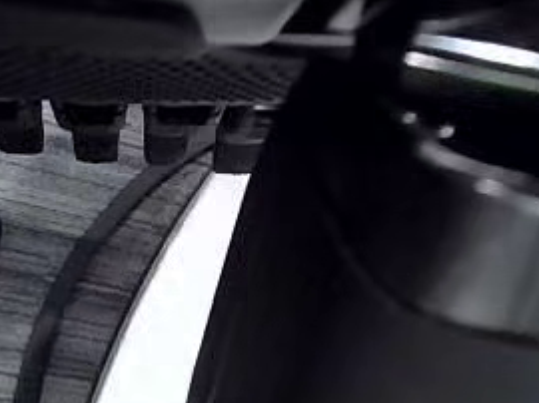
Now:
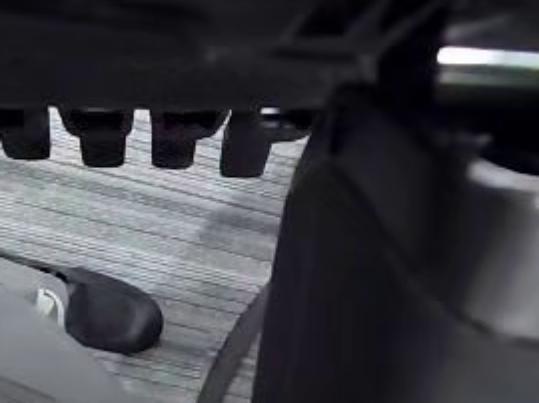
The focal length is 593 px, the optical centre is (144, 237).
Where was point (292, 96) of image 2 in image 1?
on the gripper
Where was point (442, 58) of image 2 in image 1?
moved
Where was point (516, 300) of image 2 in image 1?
moved
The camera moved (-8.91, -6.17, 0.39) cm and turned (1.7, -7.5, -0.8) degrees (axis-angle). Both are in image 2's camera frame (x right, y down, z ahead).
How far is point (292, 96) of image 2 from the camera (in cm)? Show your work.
In image 1: it moves with the camera, so can't triangulate
Depth by eye ~ 7.1 cm
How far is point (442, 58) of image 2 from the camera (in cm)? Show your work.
In image 1: it moved, so can't triangulate
Depth by eye ~ 5.5 cm
